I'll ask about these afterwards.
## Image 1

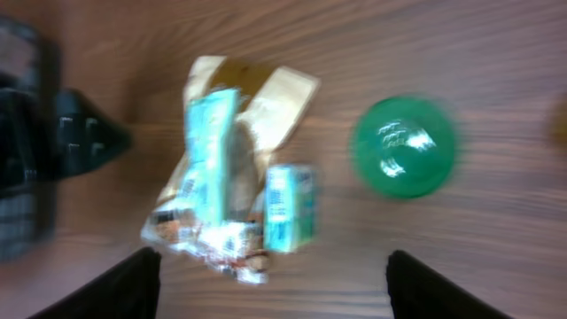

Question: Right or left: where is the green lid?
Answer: right

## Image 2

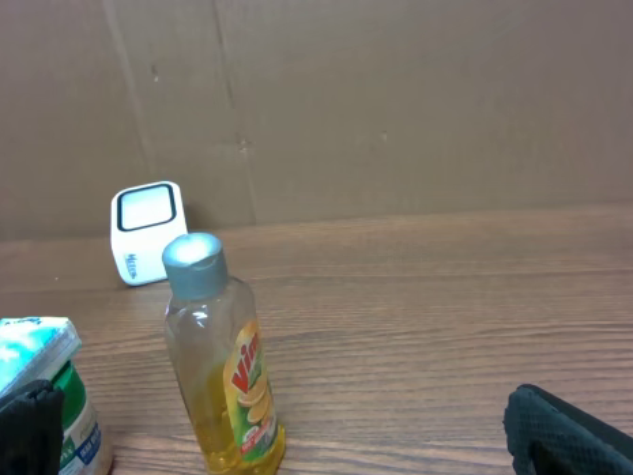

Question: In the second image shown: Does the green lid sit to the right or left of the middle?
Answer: left

